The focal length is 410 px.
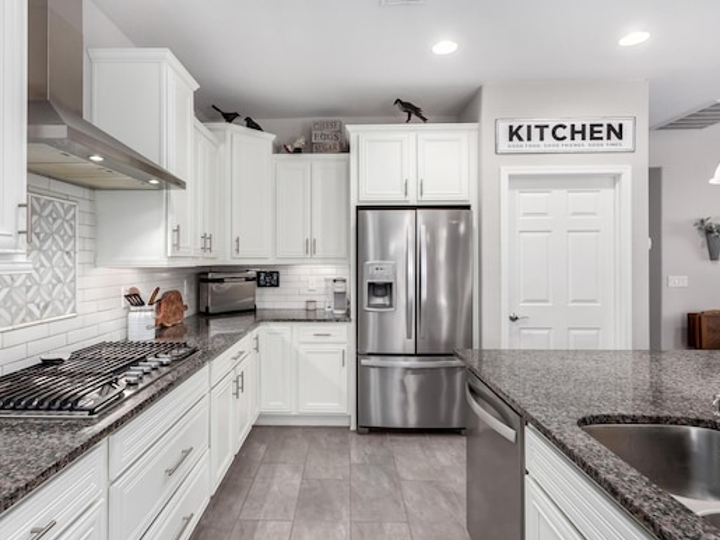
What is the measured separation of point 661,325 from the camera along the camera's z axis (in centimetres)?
477

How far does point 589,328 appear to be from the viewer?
340cm

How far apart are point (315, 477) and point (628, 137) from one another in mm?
3409

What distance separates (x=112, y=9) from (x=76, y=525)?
2.45 m

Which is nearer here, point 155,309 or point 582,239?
point 155,309

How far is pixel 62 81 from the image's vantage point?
1.53 meters

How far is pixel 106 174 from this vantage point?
5.78ft

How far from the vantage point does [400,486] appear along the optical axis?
2.61m

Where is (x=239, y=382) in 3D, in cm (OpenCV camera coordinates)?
(-81, 75, 272)

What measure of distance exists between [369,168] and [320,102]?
0.78 m

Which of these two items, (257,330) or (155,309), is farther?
(257,330)

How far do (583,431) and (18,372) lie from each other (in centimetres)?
199

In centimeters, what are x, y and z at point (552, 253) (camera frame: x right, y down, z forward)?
(153, -13, 339)

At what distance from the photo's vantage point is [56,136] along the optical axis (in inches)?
47.3

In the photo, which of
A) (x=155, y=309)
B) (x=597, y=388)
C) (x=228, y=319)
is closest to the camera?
(x=597, y=388)

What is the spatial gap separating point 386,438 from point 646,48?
3.31 metres

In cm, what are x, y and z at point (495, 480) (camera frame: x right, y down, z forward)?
(53, 82, 167)

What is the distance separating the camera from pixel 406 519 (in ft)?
7.50

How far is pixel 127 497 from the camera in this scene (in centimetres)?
130

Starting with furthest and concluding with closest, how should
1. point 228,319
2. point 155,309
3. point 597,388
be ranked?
1. point 228,319
2. point 155,309
3. point 597,388

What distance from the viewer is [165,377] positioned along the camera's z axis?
5.28 feet

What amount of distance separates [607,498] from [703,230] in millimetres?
5103
